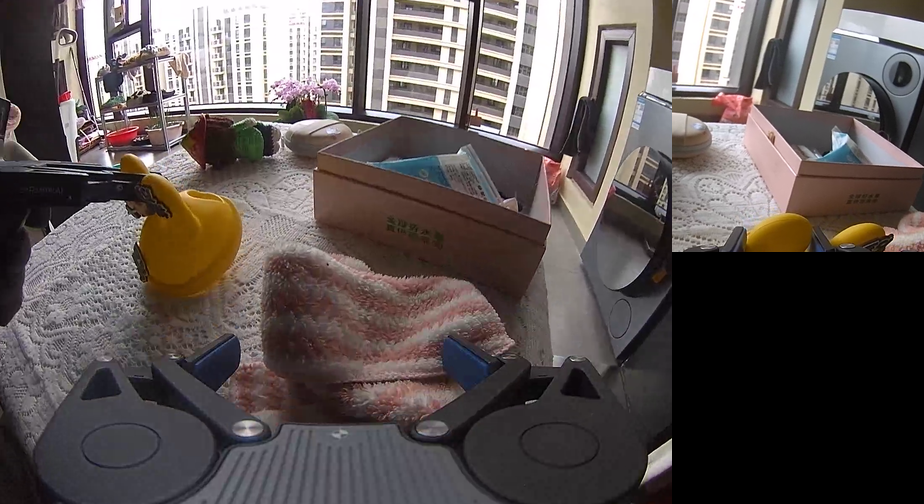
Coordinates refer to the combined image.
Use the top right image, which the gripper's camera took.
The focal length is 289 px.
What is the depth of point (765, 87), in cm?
203.2
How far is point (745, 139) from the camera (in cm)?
45.5
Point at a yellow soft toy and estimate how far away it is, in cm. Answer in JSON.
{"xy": [782, 237], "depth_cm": 11.7}
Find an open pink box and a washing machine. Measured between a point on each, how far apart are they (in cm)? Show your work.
Open pink box: pixel (836, 176), depth ~ 30.3 cm
Washing machine: pixel (890, 76), depth ~ 113.2 cm
Difference in the image plane ~ 57.9 cm
Depth difference = 113.2 - 30.3 = 82.9 cm
Straight-line distance = sqrt(difference in the image plane**2 + depth difference**2) = sqrt(57.9**2 + 82.9**2) = 101.1 cm
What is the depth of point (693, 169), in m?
0.362
